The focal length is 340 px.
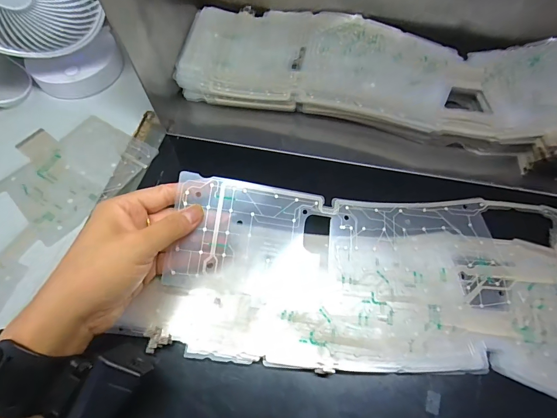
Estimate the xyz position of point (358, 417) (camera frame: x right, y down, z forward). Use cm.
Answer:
(5.8, 14.9, 24.8)

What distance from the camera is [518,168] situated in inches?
13.62

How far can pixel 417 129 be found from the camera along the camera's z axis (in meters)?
0.342

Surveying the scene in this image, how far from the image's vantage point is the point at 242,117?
394mm

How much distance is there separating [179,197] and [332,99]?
186 millimetres

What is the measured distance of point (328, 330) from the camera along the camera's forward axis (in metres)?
0.263

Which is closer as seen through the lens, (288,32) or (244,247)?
(244,247)

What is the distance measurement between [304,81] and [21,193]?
304 millimetres

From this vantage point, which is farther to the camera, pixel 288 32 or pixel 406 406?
pixel 288 32

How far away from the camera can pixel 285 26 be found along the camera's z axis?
0.392 m

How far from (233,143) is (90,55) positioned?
0.199m

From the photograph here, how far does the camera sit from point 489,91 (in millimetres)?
353

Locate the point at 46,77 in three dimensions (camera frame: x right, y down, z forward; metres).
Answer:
(-0.255, -0.145, 0.384)

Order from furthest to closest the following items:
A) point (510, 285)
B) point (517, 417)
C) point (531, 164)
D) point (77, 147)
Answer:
point (77, 147)
point (531, 164)
point (510, 285)
point (517, 417)

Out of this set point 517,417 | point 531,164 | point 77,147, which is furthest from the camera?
point 77,147

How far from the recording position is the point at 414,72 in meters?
0.367

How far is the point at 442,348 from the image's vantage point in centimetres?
26.0

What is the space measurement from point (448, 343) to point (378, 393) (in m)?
0.065

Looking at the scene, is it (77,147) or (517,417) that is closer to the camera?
(517,417)

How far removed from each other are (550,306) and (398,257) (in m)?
0.121

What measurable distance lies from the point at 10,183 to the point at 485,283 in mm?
452

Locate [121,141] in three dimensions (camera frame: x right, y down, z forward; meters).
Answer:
(-0.169, -0.072, 0.375)

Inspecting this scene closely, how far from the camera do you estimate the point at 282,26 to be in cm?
39.3
